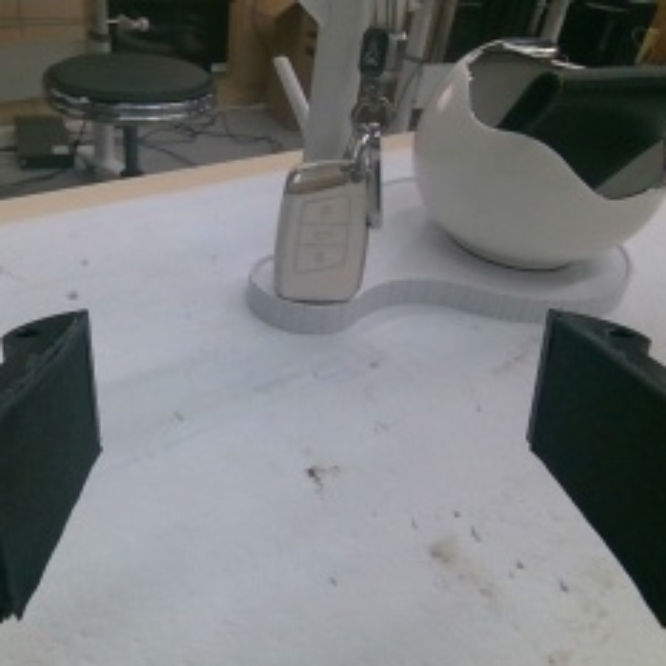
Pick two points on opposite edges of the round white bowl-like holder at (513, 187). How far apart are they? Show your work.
Actual span ≈ 12.3 cm
Opposite edges: (433, 96), (627, 238)
Span in pixels = sqrt((627 - 433)^2 + (238 - 96)^2) = 240 px
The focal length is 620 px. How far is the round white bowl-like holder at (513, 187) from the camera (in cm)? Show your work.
Depth = focal length * actual span / span in pixels = 620 * 12.3 / 240 = 31.8 cm
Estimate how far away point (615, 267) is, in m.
0.363
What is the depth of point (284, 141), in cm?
246.1
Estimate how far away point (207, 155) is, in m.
2.266
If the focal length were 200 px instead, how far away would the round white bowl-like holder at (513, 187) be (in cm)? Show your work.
Depth = focal length * actual span / span in pixels = 200 * 12.3 / 240 = 10.2 cm
